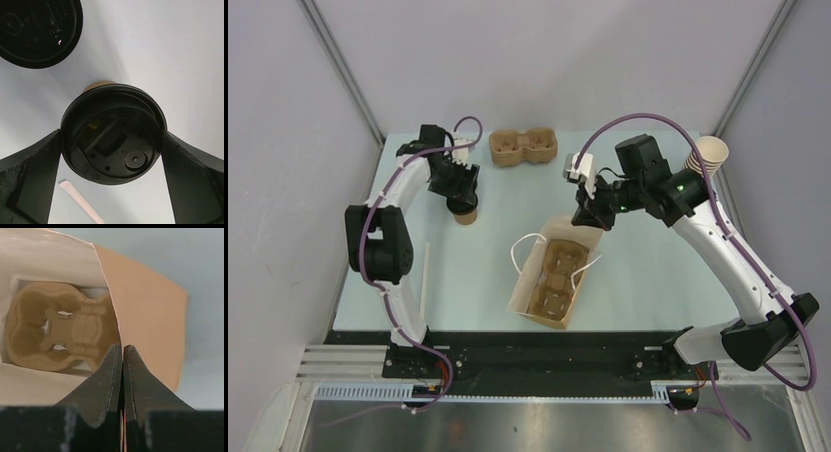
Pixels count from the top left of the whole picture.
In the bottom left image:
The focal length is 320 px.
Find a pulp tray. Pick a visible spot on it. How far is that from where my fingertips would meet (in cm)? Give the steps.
Where the fingertips would meet: at (123, 351), depth ≈ 14.9 cm
Pulp tray: at (57, 330), depth ≈ 39.8 cm
Forward = object depth - fingertip depth = 39.8 - 14.9 = 24.9 cm
Right of the fingertips ≈ -8.4 cm
Down from the fingertips ≈ 0.2 cm
Straight-line distance = sqrt(forward^2 + right^2 + down^2) = sqrt(24.9^2 + (-8.4)^2 + 0.2^2) = 26.3 cm
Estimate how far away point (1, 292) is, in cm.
39.4
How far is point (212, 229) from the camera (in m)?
0.438
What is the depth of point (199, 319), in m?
0.429
